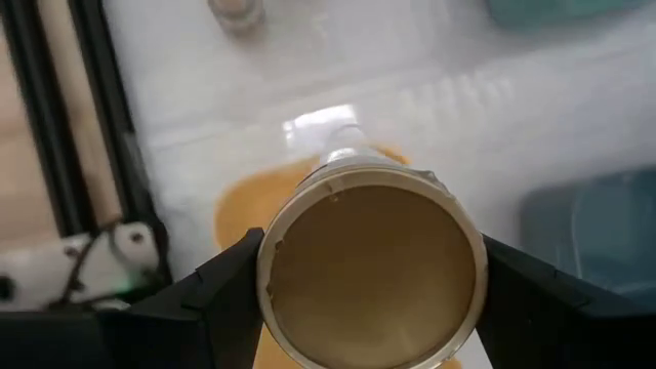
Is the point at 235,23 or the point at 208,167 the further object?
the point at 208,167

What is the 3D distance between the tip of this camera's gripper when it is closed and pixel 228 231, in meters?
0.218

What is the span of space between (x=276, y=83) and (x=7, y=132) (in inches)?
9.13

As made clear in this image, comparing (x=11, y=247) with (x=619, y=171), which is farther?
(x=619, y=171)

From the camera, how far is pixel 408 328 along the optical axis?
8.9 cm

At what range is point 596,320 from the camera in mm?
53

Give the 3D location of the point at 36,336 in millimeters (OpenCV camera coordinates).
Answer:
(-32, 16, 36)

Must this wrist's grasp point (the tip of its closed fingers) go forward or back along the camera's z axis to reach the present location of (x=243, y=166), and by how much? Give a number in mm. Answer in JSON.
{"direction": "forward", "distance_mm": 194}

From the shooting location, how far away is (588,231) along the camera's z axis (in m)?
0.319

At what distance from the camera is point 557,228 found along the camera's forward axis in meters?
0.318

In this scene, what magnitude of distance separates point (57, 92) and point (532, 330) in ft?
1.225

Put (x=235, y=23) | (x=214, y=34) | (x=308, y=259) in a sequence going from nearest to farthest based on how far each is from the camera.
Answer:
(x=308, y=259), (x=235, y=23), (x=214, y=34)

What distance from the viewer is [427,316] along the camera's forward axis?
8.8cm

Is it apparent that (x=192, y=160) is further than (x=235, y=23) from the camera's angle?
Yes

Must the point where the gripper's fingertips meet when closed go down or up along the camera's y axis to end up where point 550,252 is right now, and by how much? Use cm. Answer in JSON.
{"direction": "down", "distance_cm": 4.4}

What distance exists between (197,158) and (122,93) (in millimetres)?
85

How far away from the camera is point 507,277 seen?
2.96 inches

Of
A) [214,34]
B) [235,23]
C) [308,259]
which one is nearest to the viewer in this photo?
[308,259]

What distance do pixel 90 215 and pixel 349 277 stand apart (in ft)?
0.979

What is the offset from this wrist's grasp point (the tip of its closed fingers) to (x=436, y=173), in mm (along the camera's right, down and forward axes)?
(89, -32, 203)

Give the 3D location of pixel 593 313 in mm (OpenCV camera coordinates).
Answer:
(44, 21, 55)

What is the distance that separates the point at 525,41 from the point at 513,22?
0.027m

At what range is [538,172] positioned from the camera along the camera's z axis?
31.8 cm

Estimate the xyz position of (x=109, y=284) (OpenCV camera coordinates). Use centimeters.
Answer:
(-18.8, 8.2, 27.8)

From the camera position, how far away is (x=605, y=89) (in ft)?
1.046

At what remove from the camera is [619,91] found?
1.050 ft

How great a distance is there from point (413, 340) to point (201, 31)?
30.8 centimetres
